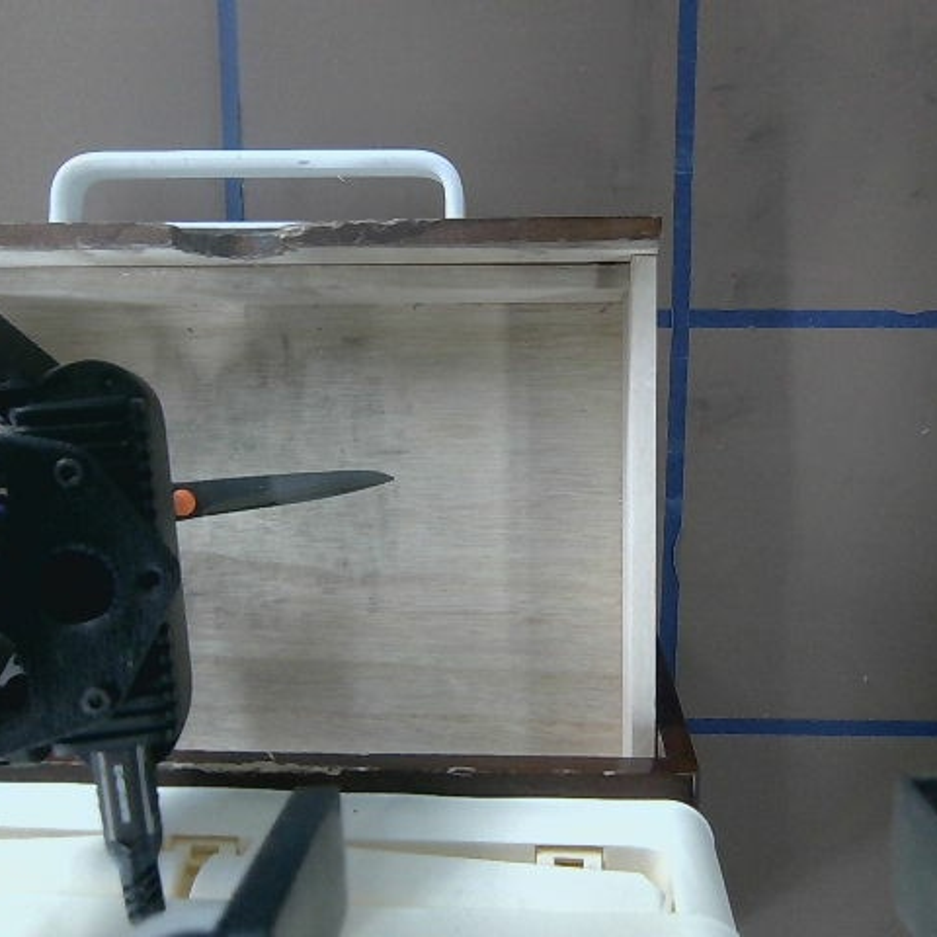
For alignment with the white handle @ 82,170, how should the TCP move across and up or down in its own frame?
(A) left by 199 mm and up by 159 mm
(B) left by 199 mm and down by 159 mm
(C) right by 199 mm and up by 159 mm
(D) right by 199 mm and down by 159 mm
A
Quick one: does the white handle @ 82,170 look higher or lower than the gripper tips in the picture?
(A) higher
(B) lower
A
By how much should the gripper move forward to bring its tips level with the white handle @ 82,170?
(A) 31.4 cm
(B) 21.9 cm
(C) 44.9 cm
B
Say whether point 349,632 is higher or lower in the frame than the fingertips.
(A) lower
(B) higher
B
